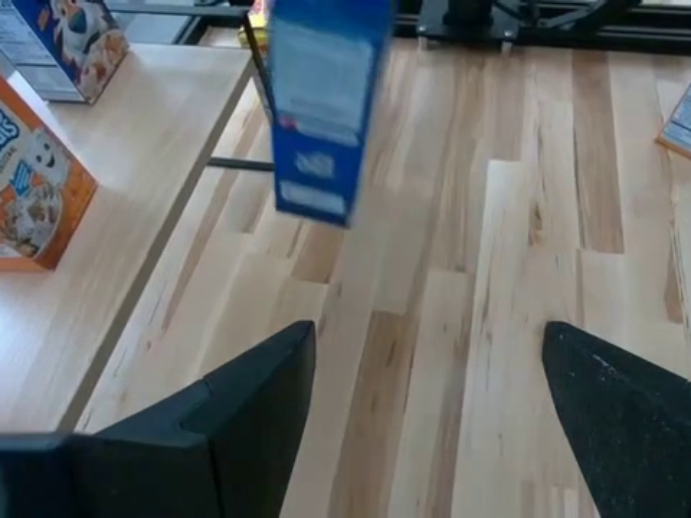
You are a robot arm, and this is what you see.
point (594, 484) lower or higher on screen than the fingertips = lower
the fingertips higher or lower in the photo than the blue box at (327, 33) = lower
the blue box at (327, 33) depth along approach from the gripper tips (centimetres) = 8.4
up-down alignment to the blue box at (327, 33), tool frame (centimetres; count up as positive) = 7.5
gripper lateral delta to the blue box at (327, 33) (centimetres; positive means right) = -3.3
